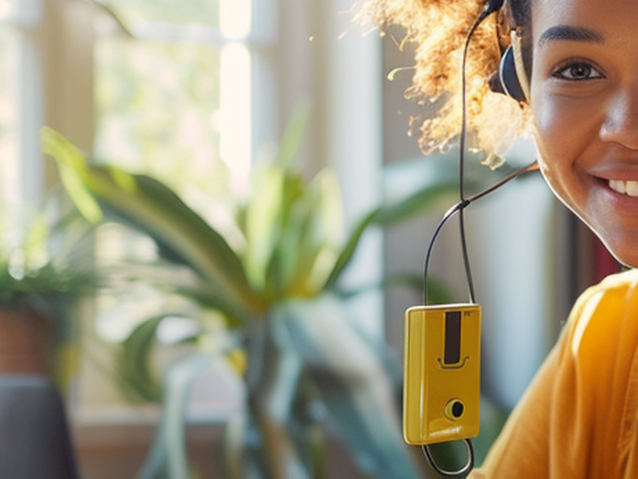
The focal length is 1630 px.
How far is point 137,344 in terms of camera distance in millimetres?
2894

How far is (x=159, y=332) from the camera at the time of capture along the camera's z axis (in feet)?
10.4

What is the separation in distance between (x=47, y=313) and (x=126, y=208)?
22 cm

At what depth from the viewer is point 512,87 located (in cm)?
141

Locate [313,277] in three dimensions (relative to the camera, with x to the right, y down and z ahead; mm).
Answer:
(-8, 68, 2954)

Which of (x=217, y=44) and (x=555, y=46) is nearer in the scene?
(x=555, y=46)

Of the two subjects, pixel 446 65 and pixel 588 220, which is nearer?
pixel 588 220

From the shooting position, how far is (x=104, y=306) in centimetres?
330

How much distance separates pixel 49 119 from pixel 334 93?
0.57 metres

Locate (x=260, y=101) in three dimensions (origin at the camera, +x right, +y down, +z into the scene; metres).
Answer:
(-0.12, -0.29, 3.45)

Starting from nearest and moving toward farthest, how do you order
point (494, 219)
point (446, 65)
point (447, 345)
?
point (447, 345)
point (446, 65)
point (494, 219)

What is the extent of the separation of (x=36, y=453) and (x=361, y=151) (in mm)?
2791

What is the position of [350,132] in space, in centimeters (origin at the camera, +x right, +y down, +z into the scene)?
(7, -22, 336)

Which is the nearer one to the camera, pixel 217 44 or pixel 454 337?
pixel 454 337

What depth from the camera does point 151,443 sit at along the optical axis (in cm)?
311

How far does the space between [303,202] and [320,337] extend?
263 mm

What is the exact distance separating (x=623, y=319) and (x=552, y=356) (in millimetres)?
75

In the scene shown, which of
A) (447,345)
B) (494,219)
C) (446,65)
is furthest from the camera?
(494,219)

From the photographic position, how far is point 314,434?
2.80 metres

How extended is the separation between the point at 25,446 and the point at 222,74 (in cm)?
292

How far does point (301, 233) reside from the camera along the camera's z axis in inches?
115

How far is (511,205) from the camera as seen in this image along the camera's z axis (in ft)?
10.1

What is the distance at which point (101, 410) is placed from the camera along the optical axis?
324 centimetres
